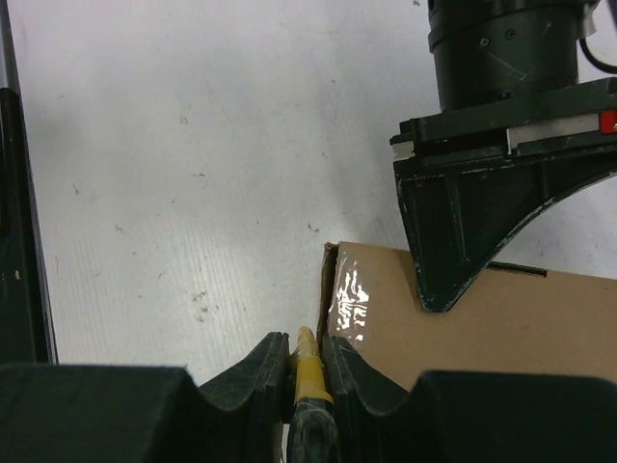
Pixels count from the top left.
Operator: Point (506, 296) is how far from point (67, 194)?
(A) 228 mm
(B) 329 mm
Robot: (B) 329 mm
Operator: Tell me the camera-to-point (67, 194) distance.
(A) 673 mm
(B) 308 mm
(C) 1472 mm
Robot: (B) 308 mm
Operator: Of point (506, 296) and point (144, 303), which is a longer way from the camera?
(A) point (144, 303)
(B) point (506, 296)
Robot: (A) point (144, 303)
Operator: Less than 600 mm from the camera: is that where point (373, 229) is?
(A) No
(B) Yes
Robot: (B) Yes
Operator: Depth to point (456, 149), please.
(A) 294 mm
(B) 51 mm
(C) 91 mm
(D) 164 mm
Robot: (D) 164 mm
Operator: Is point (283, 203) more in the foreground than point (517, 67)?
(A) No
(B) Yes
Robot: (A) No
